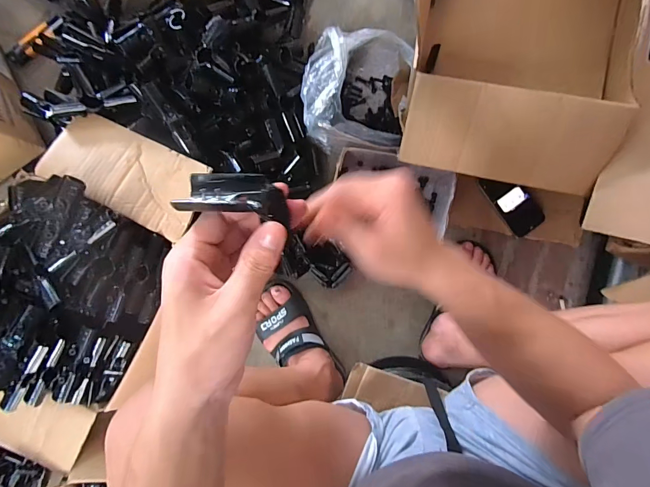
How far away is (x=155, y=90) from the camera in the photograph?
0.584 m

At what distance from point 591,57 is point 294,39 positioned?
0.512m

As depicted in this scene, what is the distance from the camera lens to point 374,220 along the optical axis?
0.278m

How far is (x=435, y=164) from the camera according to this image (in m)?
0.595

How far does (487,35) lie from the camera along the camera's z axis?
651 mm

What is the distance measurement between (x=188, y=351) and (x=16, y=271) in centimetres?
53.6

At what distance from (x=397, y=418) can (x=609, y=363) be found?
0.932 feet

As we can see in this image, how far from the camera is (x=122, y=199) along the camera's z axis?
594 millimetres

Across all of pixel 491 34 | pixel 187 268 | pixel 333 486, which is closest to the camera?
pixel 187 268

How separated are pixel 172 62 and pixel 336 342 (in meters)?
0.599

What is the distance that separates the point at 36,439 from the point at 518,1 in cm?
111.2

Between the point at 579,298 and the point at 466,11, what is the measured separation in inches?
23.41

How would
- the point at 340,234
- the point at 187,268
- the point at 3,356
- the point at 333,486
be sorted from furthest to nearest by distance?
the point at 3,356 → the point at 333,486 → the point at 340,234 → the point at 187,268

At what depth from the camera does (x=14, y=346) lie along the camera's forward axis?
0.551 meters

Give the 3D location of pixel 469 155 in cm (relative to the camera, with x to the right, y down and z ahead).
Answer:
(23.2, -14.0, 57.8)

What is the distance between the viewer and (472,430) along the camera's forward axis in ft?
1.585

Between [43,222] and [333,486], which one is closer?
[333,486]

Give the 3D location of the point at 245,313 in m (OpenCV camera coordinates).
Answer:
(-0.047, 0.041, 0.213)

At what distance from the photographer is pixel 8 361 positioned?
0.545 m

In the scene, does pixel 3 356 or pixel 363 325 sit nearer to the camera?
pixel 3 356

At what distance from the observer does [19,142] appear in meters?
0.632

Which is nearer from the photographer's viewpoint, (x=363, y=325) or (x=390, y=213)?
(x=390, y=213)

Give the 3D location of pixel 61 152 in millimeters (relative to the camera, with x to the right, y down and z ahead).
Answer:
(-432, -148, 592)
